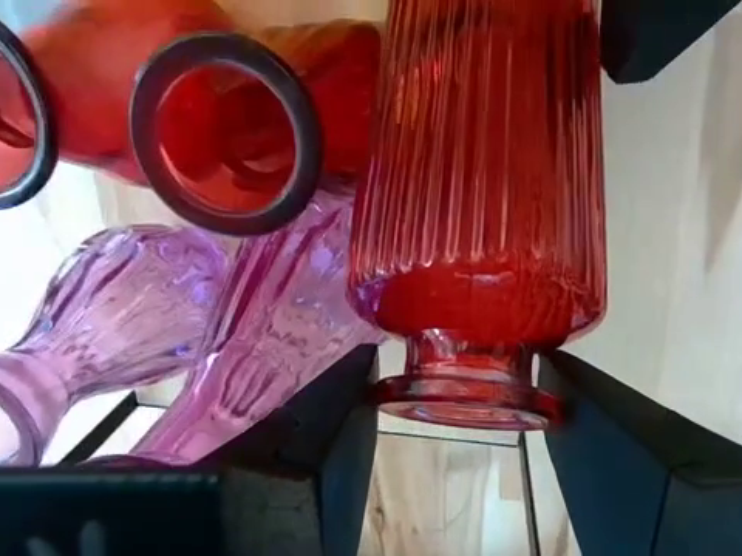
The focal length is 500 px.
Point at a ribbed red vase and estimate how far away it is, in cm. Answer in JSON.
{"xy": [481, 170], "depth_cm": 9.1}
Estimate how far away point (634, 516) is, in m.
0.069
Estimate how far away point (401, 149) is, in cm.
9.9
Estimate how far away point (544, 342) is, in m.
0.094
